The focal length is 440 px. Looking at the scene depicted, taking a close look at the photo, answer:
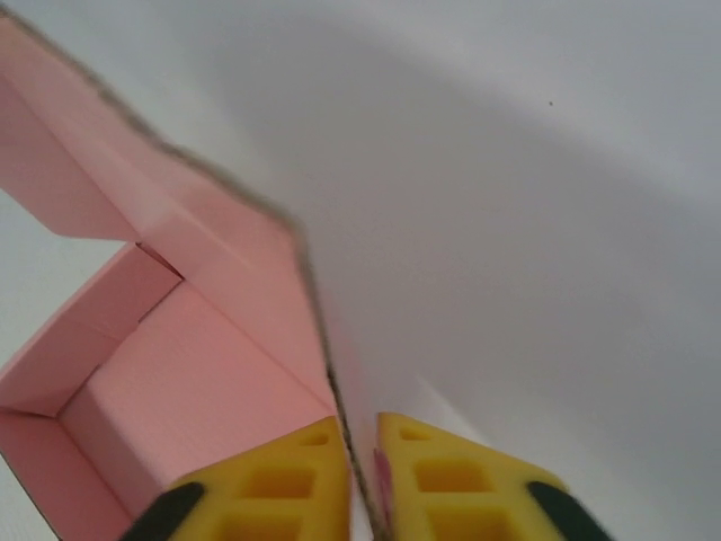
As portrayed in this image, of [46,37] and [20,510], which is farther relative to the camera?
[46,37]

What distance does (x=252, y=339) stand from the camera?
0.228 m

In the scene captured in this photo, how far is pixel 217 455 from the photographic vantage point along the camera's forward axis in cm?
21.0

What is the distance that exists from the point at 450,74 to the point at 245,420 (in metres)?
0.226

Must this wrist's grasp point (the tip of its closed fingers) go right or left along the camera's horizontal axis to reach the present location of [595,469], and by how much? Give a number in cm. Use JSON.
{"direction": "right", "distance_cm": 9.4}

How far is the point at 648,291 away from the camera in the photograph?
0.648 ft

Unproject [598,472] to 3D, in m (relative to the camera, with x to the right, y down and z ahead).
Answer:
(0.096, 0.082, 0.177)

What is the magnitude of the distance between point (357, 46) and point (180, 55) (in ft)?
0.441

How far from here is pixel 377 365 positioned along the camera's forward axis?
0.210 metres

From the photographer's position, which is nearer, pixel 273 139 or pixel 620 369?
pixel 620 369

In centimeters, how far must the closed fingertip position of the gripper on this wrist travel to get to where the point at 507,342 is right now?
12.7

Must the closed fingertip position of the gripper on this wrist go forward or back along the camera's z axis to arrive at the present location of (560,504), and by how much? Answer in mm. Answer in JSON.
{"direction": "back", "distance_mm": 35}

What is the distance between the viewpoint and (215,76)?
305 millimetres

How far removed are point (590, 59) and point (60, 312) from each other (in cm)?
31.1

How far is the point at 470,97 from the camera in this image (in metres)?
0.255

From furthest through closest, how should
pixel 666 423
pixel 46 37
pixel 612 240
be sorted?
pixel 46 37 > pixel 612 240 > pixel 666 423

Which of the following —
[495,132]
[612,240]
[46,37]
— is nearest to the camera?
[612,240]

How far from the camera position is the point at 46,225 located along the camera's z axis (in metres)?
0.268

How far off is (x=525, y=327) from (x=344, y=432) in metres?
0.143

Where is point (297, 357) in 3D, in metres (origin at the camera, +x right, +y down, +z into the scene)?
(-0.032, 0.044, 0.220)

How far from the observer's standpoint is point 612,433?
181mm

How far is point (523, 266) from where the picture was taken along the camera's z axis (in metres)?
0.213

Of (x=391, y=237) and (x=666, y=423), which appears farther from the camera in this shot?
(x=391, y=237)

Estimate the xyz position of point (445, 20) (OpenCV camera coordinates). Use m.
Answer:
(0.053, -0.159, 0.280)

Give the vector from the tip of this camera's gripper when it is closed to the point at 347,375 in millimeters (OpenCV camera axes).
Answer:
(-8, 15, 118)

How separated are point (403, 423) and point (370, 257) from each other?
0.492ft

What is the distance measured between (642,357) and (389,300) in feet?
0.377
